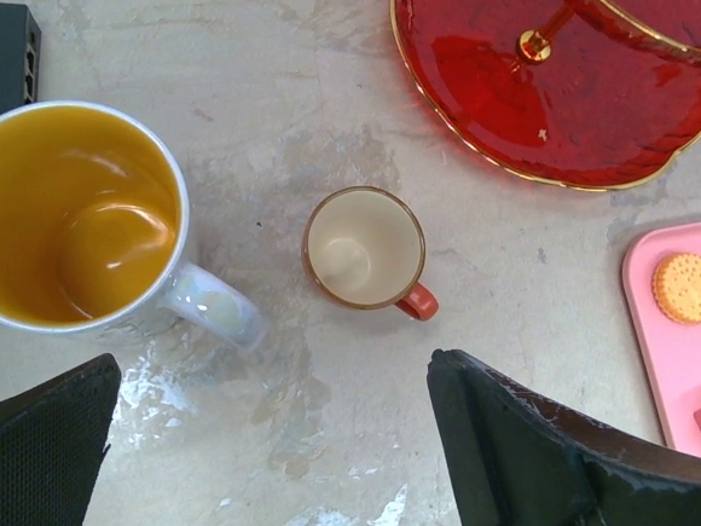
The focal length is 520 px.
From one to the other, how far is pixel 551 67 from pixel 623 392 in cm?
23.0

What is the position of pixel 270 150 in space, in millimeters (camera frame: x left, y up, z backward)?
(51, 70, -325)

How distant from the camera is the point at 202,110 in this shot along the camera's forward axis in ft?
1.048

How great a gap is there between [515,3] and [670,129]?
5.49 inches

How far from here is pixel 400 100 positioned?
353mm

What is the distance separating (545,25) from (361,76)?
0.134 metres

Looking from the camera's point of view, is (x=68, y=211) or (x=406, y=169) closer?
(x=68, y=211)

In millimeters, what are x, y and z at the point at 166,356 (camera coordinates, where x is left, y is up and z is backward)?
(106, -53, -288)

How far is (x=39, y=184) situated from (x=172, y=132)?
0.104 metres

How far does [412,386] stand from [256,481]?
4.23 inches

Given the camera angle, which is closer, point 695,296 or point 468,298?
point 468,298

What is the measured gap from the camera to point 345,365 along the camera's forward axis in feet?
1.022

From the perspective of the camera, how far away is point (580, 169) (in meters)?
0.355

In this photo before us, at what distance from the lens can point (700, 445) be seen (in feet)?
1.174

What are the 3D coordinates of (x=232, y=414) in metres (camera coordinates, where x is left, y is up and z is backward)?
(0.068, -0.086, -0.291)

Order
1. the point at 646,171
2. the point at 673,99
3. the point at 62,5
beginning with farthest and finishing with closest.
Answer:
the point at 673,99, the point at 646,171, the point at 62,5

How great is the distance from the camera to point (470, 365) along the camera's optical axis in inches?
5.27

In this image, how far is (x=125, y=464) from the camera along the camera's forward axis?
10.70 inches

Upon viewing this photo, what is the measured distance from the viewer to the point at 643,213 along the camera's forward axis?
1.254 feet

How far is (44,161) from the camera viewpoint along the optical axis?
8.41 inches

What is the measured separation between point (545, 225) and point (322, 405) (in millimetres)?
193

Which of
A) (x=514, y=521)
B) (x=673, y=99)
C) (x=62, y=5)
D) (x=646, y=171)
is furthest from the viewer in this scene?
(x=673, y=99)
